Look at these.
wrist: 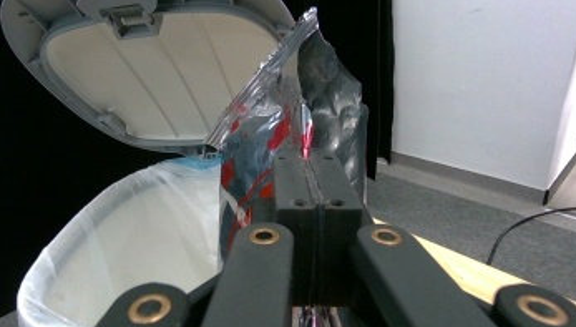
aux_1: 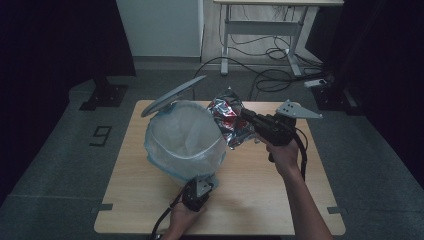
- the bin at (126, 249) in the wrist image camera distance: 0.3 m
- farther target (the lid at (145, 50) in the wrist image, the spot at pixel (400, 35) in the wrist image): the spot at pixel (400, 35) in the wrist image
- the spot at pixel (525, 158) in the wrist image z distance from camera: 1.6 m
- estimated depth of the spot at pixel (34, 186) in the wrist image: 1.1 m
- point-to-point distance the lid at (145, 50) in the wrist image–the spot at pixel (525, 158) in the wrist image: 1.8 m
